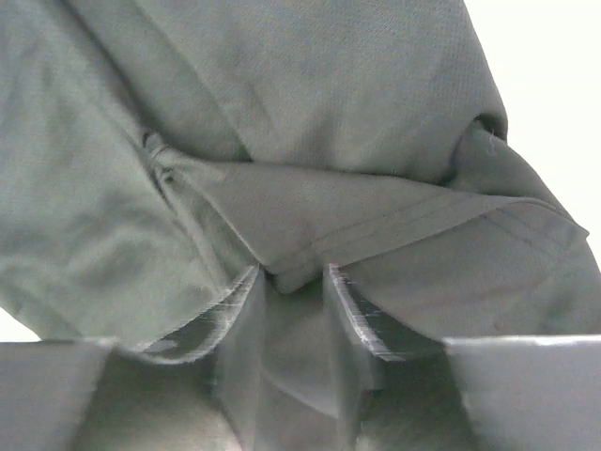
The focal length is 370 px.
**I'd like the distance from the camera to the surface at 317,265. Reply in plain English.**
Measured from the camera, the surface at 317,265 is 155 mm away.

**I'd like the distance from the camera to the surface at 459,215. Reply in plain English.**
Measured from the camera, the surface at 459,215 is 156 mm away.

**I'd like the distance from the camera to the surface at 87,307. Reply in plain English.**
Measured from the camera, the surface at 87,307 is 173 mm away.

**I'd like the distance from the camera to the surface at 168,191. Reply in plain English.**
Measured from the camera, the surface at 168,191 is 149 mm away.

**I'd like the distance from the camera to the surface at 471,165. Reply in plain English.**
Measured from the camera, the surface at 471,165 is 154 mm away.

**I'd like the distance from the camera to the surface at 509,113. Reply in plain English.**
Measured from the camera, the surface at 509,113 is 146 mm away.

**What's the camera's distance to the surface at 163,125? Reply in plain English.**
The depth of the surface at 163,125 is 144 mm.

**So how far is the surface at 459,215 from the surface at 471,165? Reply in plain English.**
The distance separating the surface at 459,215 and the surface at 471,165 is roughly 22 mm.

